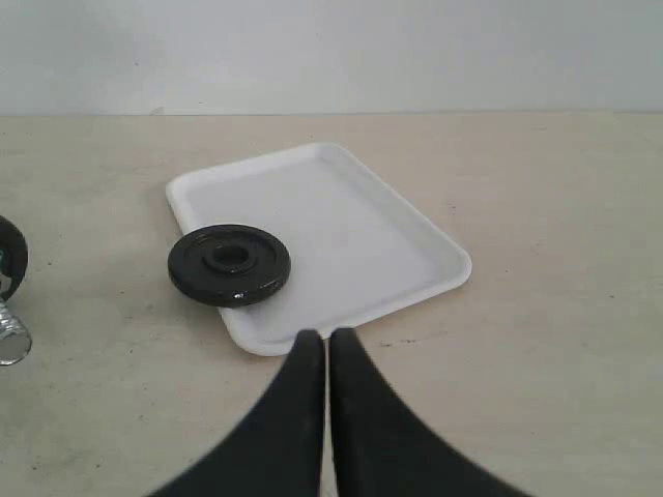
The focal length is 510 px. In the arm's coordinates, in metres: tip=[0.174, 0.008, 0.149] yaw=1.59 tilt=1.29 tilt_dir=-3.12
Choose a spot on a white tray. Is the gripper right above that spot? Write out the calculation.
White tray: at (369, 256)
Spot straight below the gripper: below the image
Gap right in the image ~ 0.037 m
Gap up in the image ~ 0.253 m
Image right, in the arm's axes = (cos(yaw), sin(yaw)) = (cos(1.59), sin(1.59)) = (-0.019, 1.000)
Image up, in the arm's axes = (-sin(yaw), cos(yaw)) = (-1.000, -0.019)
Move = gap right * image right + gap up * image up = 0.037 * (-0.019, 1.000) + 0.253 * (-1.000, -0.019) = (-0.254, 0.032) m
Target = tip + move = (0.174, 0.008) + (-0.254, 0.032) = (-0.080, 0.040) m
Length of the move = sqrt((-0.254)**2 + 0.032**2) = 0.256 m
Lined up (within 0.02 m)? 0.256 >= 0.02, so no
